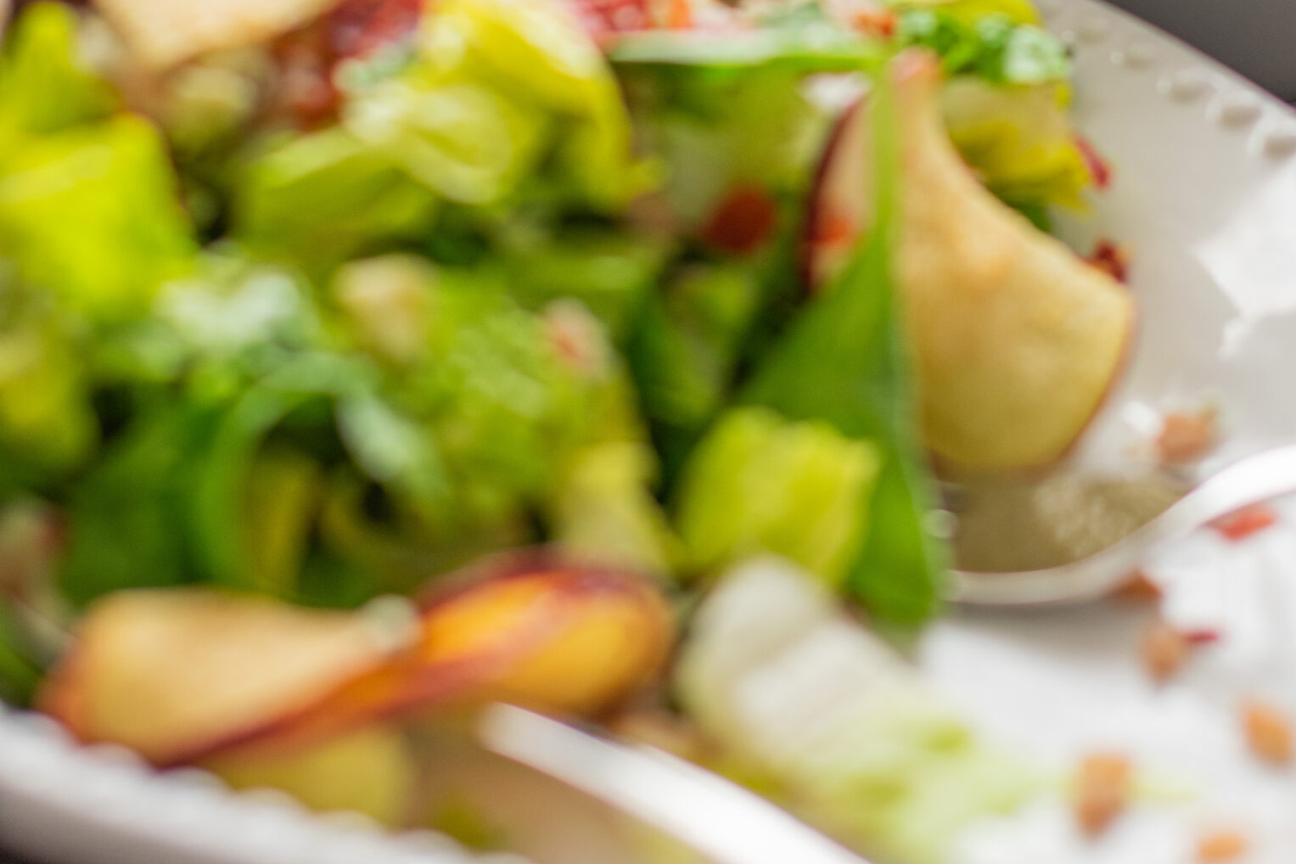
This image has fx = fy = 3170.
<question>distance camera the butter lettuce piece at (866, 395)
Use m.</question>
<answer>Maybe 0.330 metres.</answer>
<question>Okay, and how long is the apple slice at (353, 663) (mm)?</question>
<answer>It measures roughly 61 millimetres.</answer>
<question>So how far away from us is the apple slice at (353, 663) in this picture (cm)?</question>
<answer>The depth is 30.3 centimetres.</answer>
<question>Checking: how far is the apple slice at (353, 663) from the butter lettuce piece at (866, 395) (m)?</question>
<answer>About 0.060 metres, straight-line.</answer>
